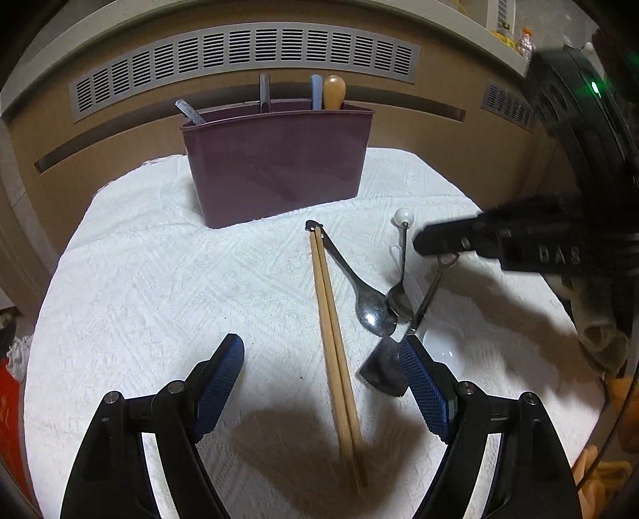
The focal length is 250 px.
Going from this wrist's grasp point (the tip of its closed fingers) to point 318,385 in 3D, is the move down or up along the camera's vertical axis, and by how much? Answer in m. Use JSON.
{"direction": "down", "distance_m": 0.035}

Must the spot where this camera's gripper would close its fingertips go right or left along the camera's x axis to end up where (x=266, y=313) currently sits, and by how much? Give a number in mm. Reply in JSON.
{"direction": "left", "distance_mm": 37}

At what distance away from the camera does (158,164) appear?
0.997 ft

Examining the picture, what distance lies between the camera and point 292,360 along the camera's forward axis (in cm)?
14.6

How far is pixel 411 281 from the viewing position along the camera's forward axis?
198 millimetres

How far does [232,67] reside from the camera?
0.797 feet

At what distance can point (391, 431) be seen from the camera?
117 millimetres

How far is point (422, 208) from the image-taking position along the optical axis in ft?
0.916

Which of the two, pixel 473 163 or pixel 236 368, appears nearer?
pixel 236 368

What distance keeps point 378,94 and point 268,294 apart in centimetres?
38.3

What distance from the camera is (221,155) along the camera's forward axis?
176mm

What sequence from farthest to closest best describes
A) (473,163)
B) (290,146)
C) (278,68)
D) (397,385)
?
(473,163), (278,68), (290,146), (397,385)

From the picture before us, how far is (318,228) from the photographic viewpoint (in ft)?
0.762

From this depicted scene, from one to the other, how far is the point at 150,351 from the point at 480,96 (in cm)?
67.1

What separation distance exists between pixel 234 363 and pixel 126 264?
0.181m

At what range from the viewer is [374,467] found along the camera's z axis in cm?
10.2

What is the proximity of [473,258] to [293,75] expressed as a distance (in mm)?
349

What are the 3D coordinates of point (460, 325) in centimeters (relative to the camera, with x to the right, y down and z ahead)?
(11.2, 4.4, 17.1)

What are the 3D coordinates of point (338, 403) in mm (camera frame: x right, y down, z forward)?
(10, 76, 125)

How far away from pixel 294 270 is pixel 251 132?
0.397ft

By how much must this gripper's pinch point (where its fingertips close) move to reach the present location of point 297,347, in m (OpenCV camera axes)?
(-0.015, 0.015, 0.022)

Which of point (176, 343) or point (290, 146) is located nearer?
point (176, 343)

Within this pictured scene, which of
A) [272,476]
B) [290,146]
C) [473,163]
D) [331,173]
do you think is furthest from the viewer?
[473,163]

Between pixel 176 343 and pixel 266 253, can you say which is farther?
pixel 266 253

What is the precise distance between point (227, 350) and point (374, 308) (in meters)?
0.110

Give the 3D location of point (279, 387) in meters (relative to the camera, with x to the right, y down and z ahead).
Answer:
(-0.024, 0.070, 0.133)

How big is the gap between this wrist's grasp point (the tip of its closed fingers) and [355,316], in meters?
0.049
